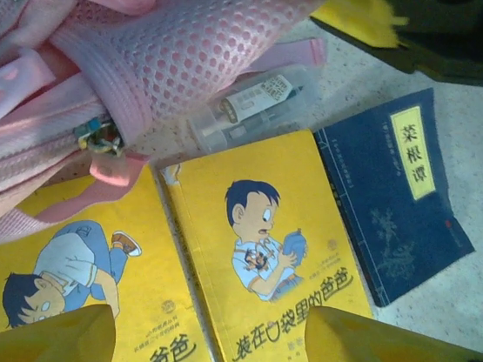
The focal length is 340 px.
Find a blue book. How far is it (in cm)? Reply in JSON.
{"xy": [387, 200], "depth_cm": 33.7}
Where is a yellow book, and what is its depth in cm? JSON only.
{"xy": [274, 278], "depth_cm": 27.9}
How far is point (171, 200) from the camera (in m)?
0.257
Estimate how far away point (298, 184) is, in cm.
29.5
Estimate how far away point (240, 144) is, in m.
0.295
